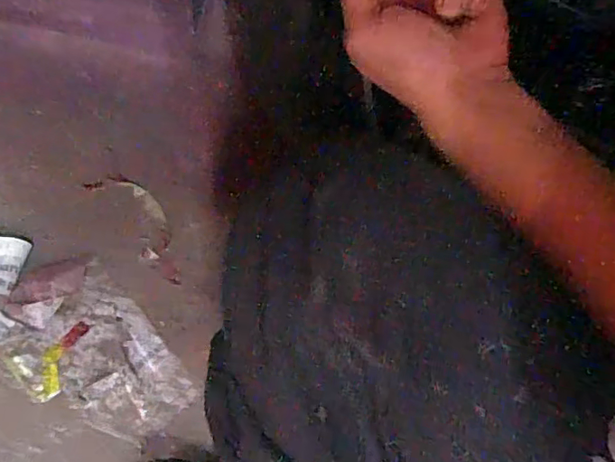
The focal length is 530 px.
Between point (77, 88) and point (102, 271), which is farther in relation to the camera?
point (77, 88)

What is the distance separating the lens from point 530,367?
0.341 m

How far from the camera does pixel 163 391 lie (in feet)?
2.073

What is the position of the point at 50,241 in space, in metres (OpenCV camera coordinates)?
(-0.347, 0.015, 0.688)

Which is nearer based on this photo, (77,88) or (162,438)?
(162,438)

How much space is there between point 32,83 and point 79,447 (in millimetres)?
561

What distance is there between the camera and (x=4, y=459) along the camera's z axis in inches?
23.10

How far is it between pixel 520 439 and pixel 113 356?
1.629 ft

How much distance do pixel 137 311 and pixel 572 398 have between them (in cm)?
51.2

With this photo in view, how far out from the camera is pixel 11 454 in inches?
23.22

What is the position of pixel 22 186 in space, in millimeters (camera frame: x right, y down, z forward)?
(-413, -64, 736)

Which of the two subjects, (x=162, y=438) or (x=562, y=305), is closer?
(x=562, y=305)

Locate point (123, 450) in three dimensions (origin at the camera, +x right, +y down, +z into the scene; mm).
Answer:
(-215, 255, 598)

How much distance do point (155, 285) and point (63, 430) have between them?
0.666ft

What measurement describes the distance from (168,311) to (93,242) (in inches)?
5.75

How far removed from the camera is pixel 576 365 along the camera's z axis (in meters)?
0.336

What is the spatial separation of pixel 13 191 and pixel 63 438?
0.355 m

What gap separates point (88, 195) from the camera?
2.395 feet

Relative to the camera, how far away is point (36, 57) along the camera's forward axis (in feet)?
2.728

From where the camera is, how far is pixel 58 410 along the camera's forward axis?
2.019 feet

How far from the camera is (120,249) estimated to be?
70.3 centimetres

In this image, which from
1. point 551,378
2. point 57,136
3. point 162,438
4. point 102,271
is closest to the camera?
point 551,378

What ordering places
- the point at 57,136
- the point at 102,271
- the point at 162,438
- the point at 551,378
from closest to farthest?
the point at 551,378, the point at 162,438, the point at 102,271, the point at 57,136
